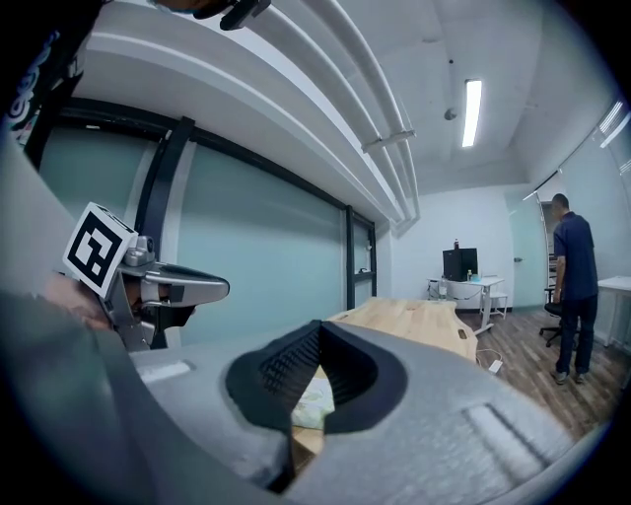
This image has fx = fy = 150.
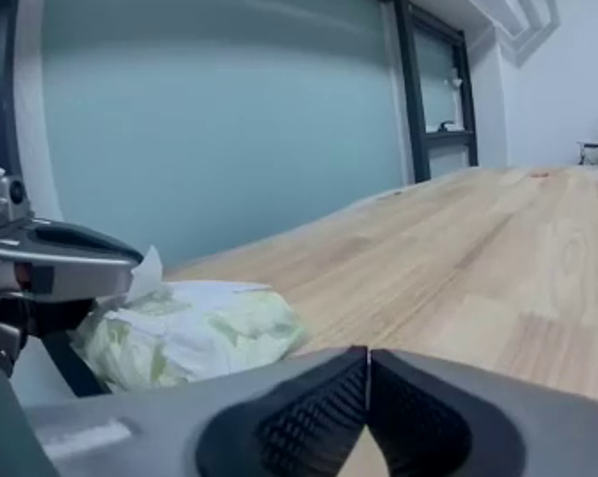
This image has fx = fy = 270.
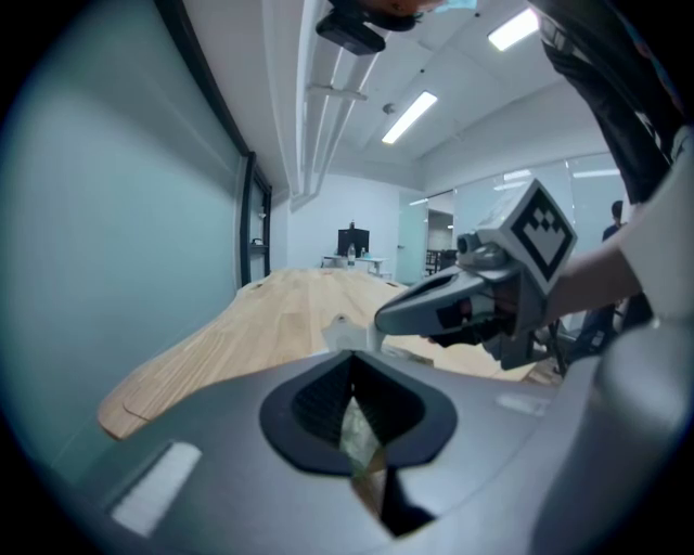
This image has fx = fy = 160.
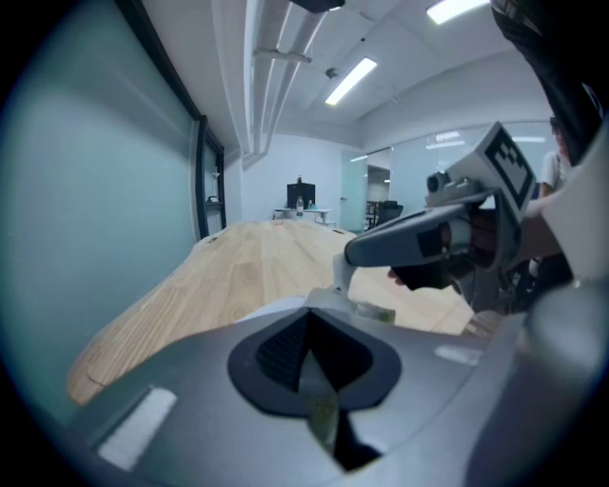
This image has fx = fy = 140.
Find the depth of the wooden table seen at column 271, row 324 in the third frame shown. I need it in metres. 0.345 meters.
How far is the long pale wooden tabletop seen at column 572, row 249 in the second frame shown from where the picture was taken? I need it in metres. 0.227 meters.
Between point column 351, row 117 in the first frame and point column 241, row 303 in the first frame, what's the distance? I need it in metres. 1.323 meters.
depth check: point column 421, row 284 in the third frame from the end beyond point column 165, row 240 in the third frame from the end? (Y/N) N.
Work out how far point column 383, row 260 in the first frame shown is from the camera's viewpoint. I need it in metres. 2.290 meters.
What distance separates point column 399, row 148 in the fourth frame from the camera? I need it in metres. 2.641 meters.
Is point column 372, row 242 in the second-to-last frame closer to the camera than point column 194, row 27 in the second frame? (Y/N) N.
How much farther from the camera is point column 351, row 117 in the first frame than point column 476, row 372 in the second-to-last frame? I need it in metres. 0.544 meters.
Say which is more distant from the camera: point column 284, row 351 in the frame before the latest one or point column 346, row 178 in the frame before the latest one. Point column 346, row 178 in the frame before the latest one.
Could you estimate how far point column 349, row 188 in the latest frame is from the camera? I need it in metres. 3.665 meters.
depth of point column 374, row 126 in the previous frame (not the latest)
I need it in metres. 2.444 meters.
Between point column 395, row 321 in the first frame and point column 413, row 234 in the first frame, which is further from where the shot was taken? Point column 413, row 234 in the first frame.
